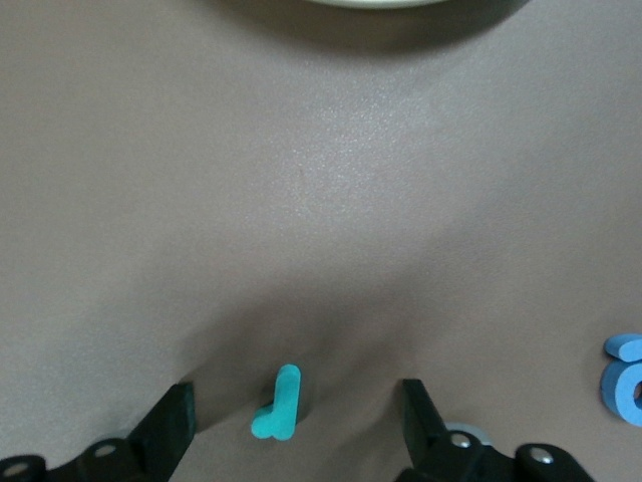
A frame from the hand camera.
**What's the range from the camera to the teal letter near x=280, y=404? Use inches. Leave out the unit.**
5.5

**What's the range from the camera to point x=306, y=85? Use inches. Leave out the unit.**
5.8

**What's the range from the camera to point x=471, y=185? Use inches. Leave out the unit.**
5.9

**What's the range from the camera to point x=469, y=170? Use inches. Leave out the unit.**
5.8

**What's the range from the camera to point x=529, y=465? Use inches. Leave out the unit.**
3.7

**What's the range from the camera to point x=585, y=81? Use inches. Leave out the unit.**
5.9

